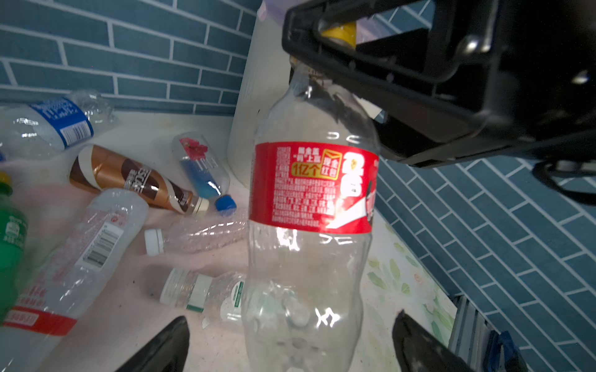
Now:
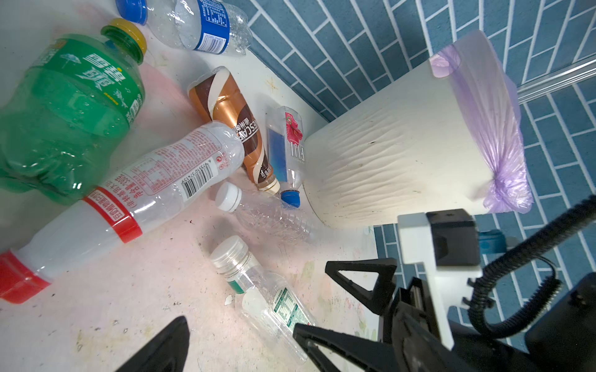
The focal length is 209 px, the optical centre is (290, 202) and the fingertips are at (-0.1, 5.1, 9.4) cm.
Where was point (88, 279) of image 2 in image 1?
out of view
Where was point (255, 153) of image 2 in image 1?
[162, 191]
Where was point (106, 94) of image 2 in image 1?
out of view
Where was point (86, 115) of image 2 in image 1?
out of view
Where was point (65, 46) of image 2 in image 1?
out of view
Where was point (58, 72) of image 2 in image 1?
out of view
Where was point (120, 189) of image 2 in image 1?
[25, 298]
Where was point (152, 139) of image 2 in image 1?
[55, 240]
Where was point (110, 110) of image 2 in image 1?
out of view
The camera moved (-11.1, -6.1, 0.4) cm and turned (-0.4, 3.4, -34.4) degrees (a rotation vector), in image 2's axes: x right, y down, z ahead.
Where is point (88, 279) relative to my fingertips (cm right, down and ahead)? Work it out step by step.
Same point in image 1: out of view, so can't triangulate
Estimated depth ≈ 17.1 cm
Right of the camera ≈ -16.5 cm
Down from the camera ≈ 5.8 cm
From the fingertips = (right, down, depth) - fingertips = (-16.5, 5.8, 17.1) - (-0.1, 5.1, 9.4) = (-16.4, 0.7, 7.7) cm
Would closing now pinch that exact spot? no
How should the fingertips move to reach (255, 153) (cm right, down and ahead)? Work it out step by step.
Same point in image 1: (162, 191)
Lens distortion: small
With the camera's turn undone = (162, 191) rotated by (0.4, -3.4, 34.4) degrees = (175, 112)
Shift in x = 175 - 255 = -80 px
Pixels from centre = 175 - 290 = -115 px
Depth = (focal length · move right - pixels from centre · move ahead) / shift = (209 · (-11.1) - (-115) · 0.4) / (-80) = (-2319.9 - (-46)) / (-80) = -2273.9 / (-80) = 28.4 cm
Right of the camera ≈ -4.8 cm
Down from the camera ≈ -6.2 cm
From the fingertips = (right, down, depth) - fingertips = (-4.8, -6.2, 28.4) - (-0.1, 5.1, 9.4) = (-4.7, -11.3, 19.0) cm
Would closing now pinch that exact spot? no
